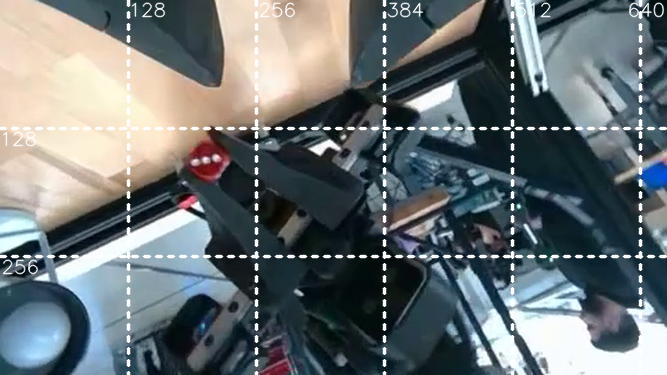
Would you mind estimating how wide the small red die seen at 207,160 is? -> 1.5 cm.
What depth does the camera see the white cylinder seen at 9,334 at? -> 39.1 cm.
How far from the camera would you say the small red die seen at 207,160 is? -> 18.0 cm.
